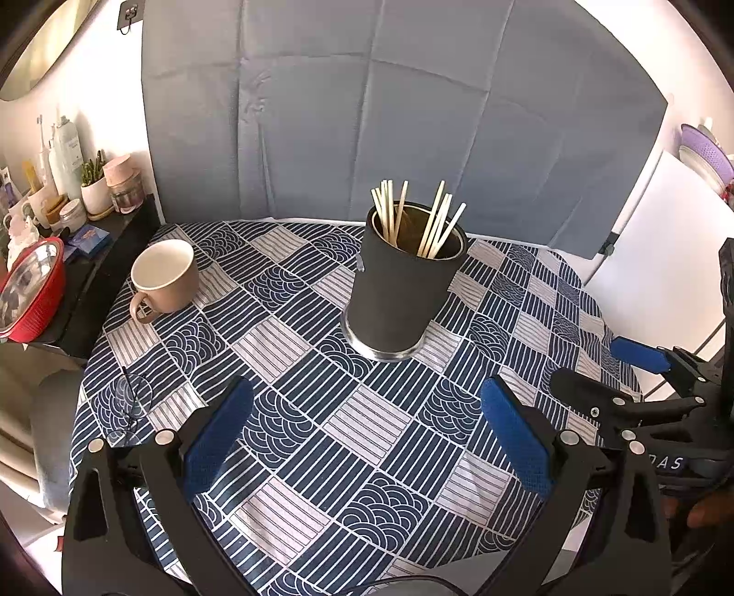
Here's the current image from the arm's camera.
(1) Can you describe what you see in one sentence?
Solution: I see a table covered with a navy and white patterned cloth, holding a beige mug and a dark cylindrical holder with wooden sticks in it, with gripper fingers in the foreground and a grey sheet behind.
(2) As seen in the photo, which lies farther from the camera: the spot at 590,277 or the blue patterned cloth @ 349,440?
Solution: The spot at 590,277.
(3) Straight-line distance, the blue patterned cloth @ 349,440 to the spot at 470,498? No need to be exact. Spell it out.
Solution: Sixteen centimetres.
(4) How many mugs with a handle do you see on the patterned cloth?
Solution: One mug
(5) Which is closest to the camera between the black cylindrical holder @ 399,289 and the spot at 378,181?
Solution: The black cylindrical holder @ 399,289.
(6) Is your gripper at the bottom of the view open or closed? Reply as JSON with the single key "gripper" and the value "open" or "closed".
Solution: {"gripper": "open"}
